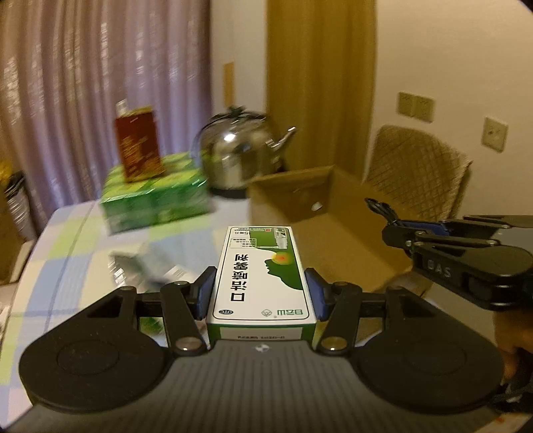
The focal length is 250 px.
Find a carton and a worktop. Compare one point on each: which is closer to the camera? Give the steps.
Carton: at (263, 272), depth ≈ 14.0 cm
Worktop: at (73, 233), depth ≈ 51.7 cm
Depths: 14.0 < 51.7
Closer: carton
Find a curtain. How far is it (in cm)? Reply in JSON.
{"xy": [99, 83], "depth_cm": 105.7}
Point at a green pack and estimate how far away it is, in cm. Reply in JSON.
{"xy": [156, 197], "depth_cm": 53.0}
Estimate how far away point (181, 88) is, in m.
1.297
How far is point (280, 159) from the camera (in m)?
0.711
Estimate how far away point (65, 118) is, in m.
1.010
